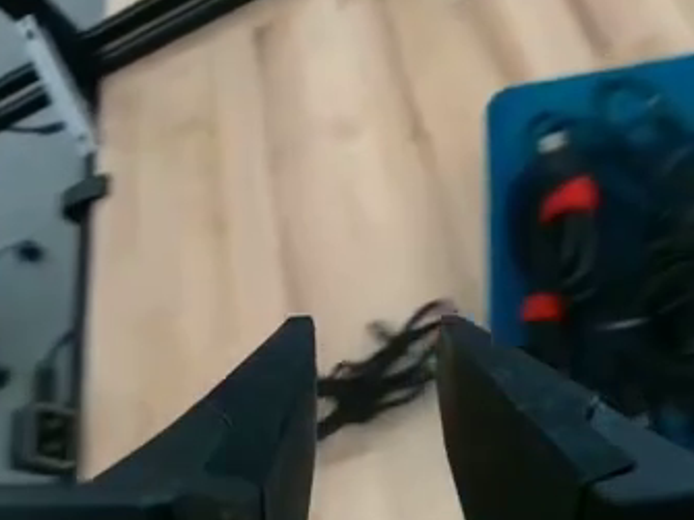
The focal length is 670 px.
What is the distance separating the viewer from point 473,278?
46.7 cm

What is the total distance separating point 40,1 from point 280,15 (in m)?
0.249

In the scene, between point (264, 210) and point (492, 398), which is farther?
point (264, 210)

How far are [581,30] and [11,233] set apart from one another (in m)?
1.790

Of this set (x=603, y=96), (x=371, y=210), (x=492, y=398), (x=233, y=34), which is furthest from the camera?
(x=233, y=34)

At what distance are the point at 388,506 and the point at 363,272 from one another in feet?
0.539

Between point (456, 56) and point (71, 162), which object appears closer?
point (456, 56)

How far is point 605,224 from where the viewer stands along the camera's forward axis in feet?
1.278

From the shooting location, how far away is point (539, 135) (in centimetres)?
42.9

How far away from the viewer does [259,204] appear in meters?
0.575

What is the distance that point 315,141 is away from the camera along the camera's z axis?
0.581 metres

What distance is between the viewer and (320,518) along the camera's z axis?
0.438 meters

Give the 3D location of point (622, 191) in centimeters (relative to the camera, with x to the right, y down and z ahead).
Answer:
(16.1, -4.1, 40.0)

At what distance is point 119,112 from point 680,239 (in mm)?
570

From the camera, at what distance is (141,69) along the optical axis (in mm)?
732

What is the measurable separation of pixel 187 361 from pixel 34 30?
40.3 centimetres

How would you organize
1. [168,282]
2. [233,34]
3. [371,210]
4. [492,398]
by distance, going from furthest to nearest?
1. [233,34]
2. [168,282]
3. [371,210]
4. [492,398]

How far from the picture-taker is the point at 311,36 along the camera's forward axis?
25.31 inches

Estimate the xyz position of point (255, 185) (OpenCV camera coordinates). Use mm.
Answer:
(-81, -66, 587)

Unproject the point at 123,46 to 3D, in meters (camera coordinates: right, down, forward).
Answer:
(-0.256, -0.244, 0.746)

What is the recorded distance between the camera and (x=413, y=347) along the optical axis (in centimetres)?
45.7

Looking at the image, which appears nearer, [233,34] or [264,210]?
[264,210]

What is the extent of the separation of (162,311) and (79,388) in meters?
0.096
